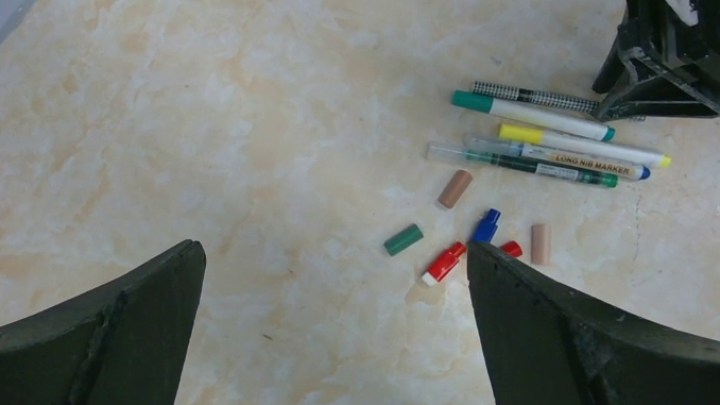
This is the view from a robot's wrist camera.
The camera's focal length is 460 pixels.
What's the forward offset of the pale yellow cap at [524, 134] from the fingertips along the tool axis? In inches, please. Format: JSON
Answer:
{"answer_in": 7.2}
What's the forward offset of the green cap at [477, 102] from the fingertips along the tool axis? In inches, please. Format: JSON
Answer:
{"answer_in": 8.2}
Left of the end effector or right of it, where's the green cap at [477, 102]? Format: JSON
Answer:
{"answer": "right"}
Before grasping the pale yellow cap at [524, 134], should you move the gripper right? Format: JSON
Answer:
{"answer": true}
